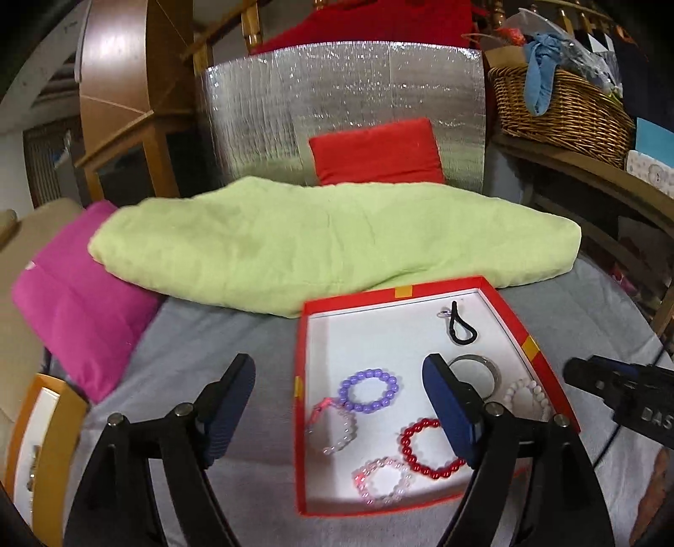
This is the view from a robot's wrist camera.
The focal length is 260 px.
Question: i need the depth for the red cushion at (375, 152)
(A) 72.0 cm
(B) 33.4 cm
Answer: (A) 72.0 cm

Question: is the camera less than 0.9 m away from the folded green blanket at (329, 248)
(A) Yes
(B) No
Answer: (A) Yes

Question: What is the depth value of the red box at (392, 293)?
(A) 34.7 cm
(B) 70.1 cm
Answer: (A) 34.7 cm

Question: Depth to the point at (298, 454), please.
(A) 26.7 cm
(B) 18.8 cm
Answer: (B) 18.8 cm

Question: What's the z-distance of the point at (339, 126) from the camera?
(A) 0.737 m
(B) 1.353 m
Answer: (A) 0.737 m

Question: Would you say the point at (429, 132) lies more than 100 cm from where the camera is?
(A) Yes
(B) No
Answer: (B) No

